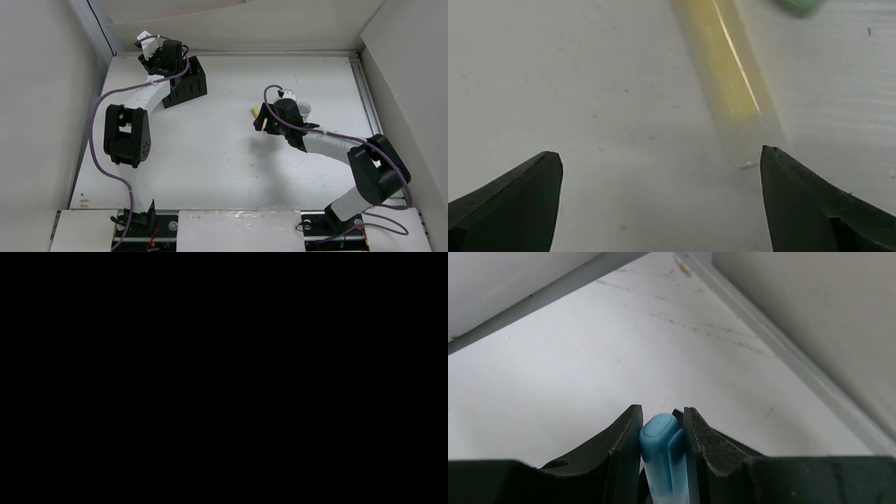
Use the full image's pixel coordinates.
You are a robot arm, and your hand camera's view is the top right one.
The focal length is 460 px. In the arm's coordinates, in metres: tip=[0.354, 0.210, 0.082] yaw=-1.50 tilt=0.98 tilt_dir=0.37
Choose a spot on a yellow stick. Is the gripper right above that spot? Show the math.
Yellow stick: at (704, 33)
Spot straight below the gripper: (711, 148)
Error right in the image ~ 0.003 m
Error up in the image ~ 0.047 m
Image right, in the arm's axes = (cos(yaw), sin(yaw)) = (cos(-1.50), sin(-1.50)) = (0.071, -0.997)
Image up, in the arm's axes = (-sin(yaw), cos(yaw)) = (0.997, 0.071)
Move = error right * image right + error up * image up = 0.003 * (0.071, -0.997) + 0.047 * (0.997, 0.071) = (0.047, 0.000) m
Goal = tip + move = (0.354, 0.210) + (0.047, 0.000) = (0.401, 0.210) m
Length of the move = sqrt(0.047**2 + 0.000**2) = 0.047 m
Lined up (within 0.02 m)? 0.047 >= 0.02, so no
